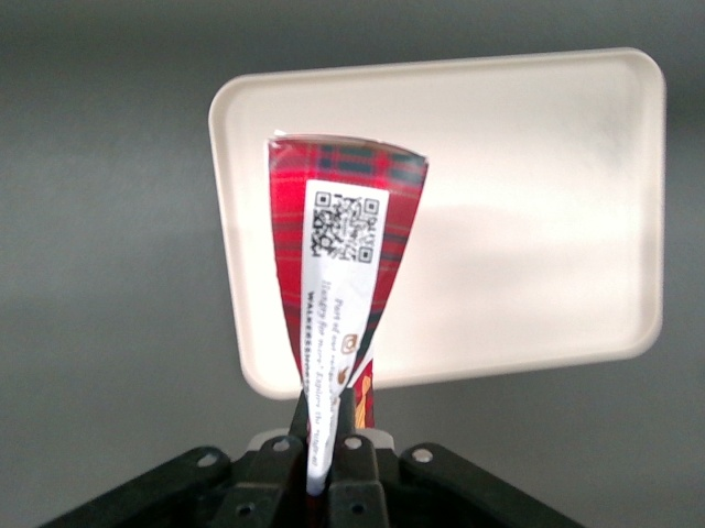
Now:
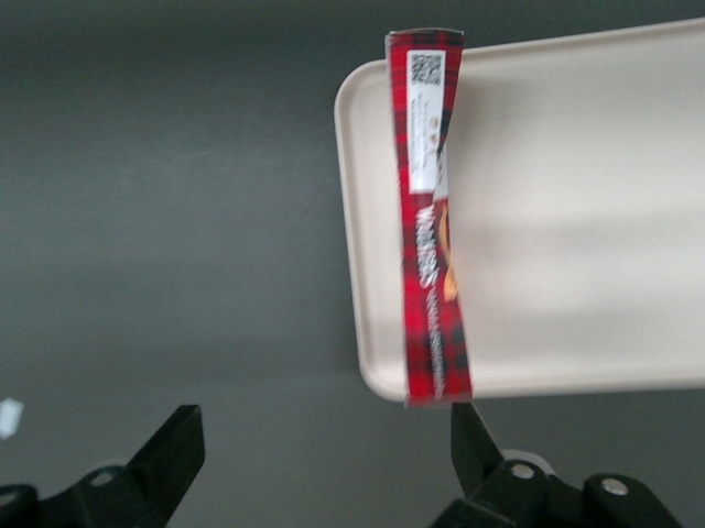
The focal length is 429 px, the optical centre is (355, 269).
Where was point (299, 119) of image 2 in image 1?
[175, 127]
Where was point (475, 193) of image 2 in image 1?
hidden
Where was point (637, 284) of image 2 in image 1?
[493, 278]
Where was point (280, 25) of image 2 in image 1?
[153, 37]
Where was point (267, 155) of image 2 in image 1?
[144, 162]
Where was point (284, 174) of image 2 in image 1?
[162, 180]
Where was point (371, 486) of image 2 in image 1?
hidden
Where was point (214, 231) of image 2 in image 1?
[90, 238]
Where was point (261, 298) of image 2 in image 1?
[142, 305]
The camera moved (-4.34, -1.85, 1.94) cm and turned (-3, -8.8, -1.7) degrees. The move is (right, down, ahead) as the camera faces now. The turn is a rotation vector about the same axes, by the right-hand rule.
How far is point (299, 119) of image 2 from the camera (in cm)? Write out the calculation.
Same point in image 1: (175, 127)
Lens distortion: small
Corrected for the turn = (175, 127) rotated by (3, 8.8, 1.7) degrees = (250, 105)
Disparity in x = 250 − 299 = -49 px
Pixels from centre = 250 − 355 = -105 px
Depth = (focal length × move right − pixels from centre × move ahead) / disparity = (429 × (-4.34) − (-105) × 1.94) / (-49) = (-1861.86 − (-203.7)) / (-49) = -1658.16 / (-49) = 33.8 cm
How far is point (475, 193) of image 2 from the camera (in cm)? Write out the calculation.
Same point in image 1: hidden, so can't triangulate
Depth by eye ≈ 33.2 cm
